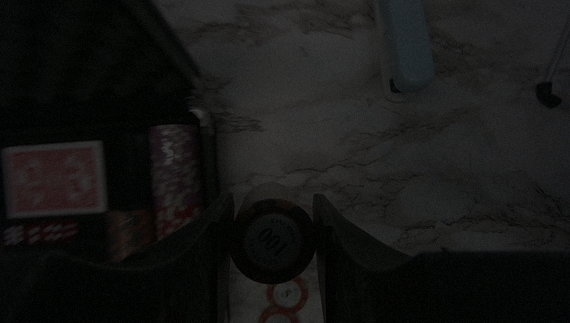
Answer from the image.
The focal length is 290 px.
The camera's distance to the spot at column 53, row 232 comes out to 26 centimetres.
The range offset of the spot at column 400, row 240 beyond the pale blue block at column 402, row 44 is 5 centimetres.
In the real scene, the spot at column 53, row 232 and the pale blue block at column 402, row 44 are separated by 34 centimetres, point to point.
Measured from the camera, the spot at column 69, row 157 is 26 centimetres away.
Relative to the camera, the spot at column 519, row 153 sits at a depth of 27 centimetres.
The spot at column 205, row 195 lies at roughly 25 centimetres from the camera.
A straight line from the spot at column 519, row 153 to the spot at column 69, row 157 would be 42 centimetres long.
